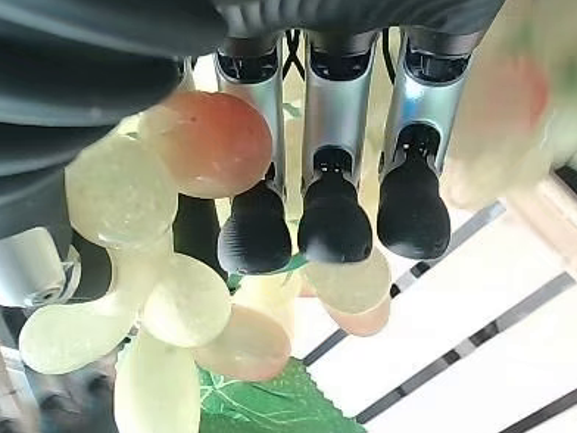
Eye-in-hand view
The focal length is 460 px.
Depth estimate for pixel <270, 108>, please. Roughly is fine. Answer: 12cm
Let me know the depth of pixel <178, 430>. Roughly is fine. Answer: 12cm
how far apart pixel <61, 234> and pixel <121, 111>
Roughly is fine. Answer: 3cm
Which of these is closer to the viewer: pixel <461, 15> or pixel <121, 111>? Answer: pixel <121, 111>
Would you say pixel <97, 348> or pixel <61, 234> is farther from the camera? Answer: pixel <97, 348>
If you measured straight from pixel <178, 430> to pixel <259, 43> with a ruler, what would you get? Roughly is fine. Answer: 10cm
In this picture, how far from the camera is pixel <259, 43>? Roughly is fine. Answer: 11cm
